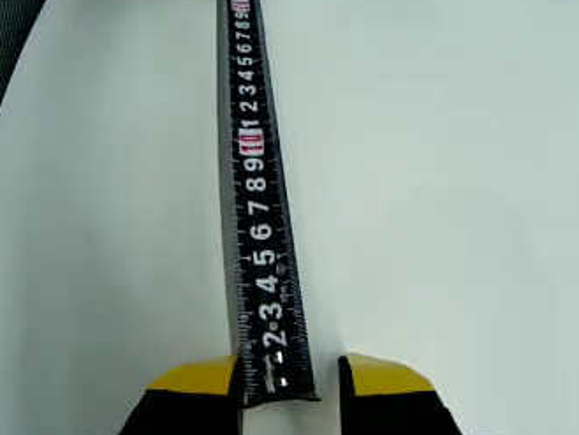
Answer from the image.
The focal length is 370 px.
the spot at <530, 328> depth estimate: 13.9 centimetres
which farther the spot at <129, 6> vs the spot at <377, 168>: The spot at <129, 6>
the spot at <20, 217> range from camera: 15.1 centimetres
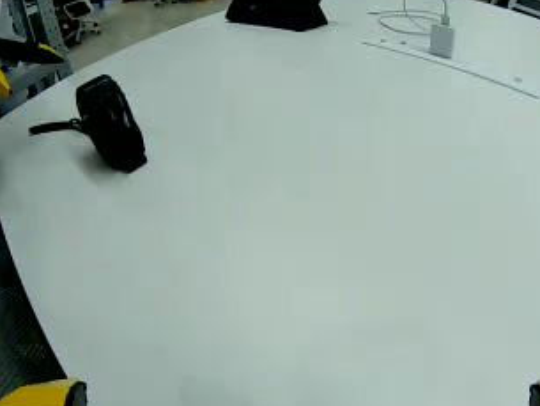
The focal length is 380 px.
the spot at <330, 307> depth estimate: 23.0 centimetres
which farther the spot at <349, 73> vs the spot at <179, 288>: The spot at <349, 73>
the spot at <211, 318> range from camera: 23.4 centimetres
